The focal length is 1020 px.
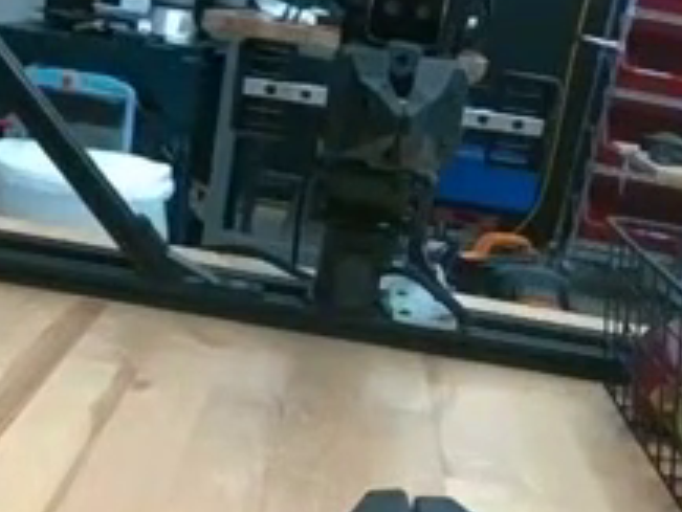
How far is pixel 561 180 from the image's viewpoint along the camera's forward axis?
444.4cm

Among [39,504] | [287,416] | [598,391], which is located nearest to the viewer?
[39,504]

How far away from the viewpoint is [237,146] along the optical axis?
2.938m

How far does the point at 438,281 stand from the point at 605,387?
0.159m

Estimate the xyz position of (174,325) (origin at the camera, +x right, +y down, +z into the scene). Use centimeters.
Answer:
(-12.0, 5.1, 73.0)

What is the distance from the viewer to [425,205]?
30.04 inches

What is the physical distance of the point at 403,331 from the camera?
0.767 metres

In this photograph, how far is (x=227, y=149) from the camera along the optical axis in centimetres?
289.0

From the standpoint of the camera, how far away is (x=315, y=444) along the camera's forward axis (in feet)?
1.871

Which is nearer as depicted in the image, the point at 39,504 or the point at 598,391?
the point at 39,504

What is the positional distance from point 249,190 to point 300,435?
8.384 ft

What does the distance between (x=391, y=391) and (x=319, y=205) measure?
15.9cm

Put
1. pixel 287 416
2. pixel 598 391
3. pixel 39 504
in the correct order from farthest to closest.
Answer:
pixel 598 391 > pixel 287 416 > pixel 39 504

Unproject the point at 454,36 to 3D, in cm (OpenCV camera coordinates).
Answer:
(6.6, -12.8, 61.7)

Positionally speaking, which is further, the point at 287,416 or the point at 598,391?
the point at 598,391

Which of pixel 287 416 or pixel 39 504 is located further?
pixel 287 416

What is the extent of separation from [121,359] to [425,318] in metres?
0.247

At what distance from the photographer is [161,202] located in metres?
2.516

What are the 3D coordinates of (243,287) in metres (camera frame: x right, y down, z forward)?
(-0.075, 0.025, 0.780)

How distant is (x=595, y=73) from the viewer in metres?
4.384

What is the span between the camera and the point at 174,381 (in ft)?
2.062

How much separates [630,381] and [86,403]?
1.302 feet

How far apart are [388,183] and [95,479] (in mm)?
337
